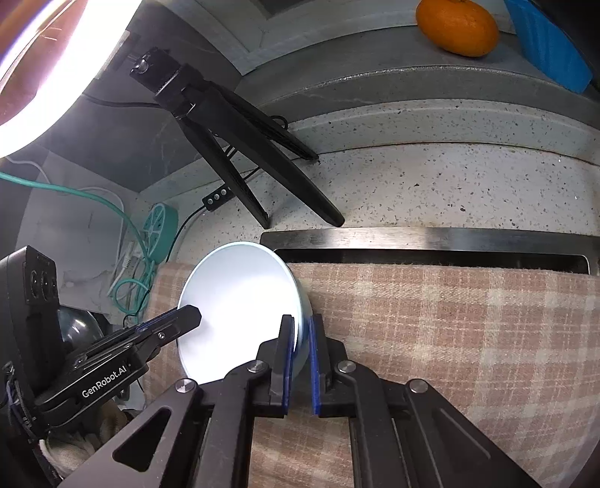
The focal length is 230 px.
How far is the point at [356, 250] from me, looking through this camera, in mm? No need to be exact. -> ~201 millimeters.
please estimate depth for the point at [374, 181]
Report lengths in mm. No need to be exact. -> ~209 millimeters.
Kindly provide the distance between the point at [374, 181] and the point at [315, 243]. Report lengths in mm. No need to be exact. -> ~85 millimeters.
